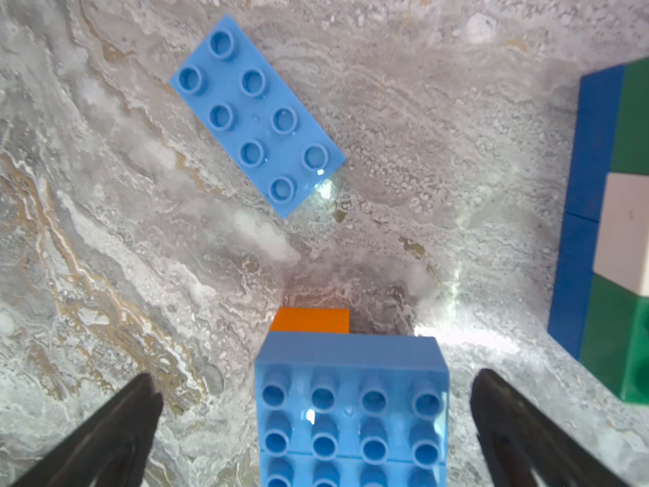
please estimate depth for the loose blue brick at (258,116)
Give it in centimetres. 11.6 cm.
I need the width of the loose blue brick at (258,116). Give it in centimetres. Close to 3.1 cm.
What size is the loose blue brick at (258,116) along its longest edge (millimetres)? Estimated 63 mm.
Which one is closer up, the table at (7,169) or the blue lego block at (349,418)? I'd say the blue lego block.
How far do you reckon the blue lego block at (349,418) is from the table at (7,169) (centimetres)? Roughly 18.1 cm.
